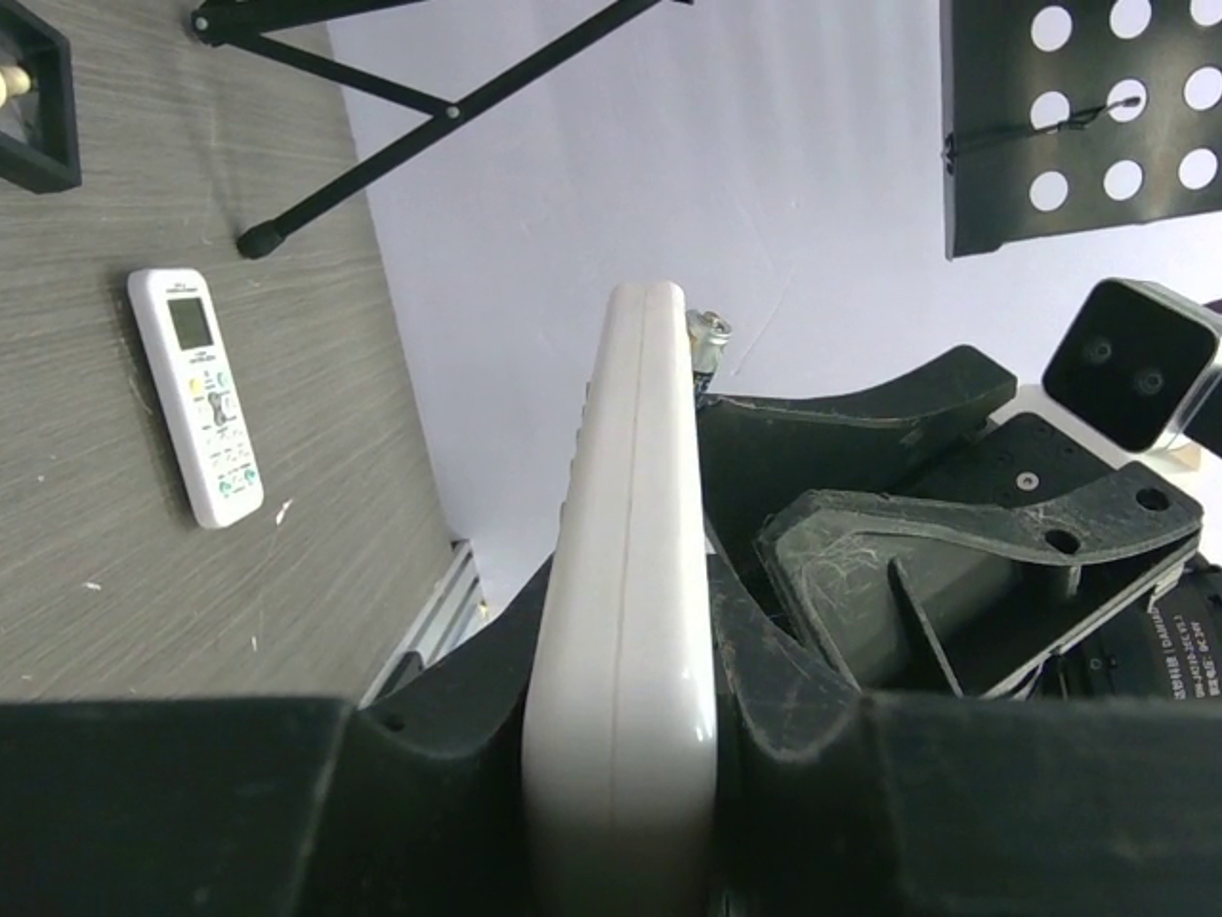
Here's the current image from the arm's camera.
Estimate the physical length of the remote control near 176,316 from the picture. 132mm, roughly.
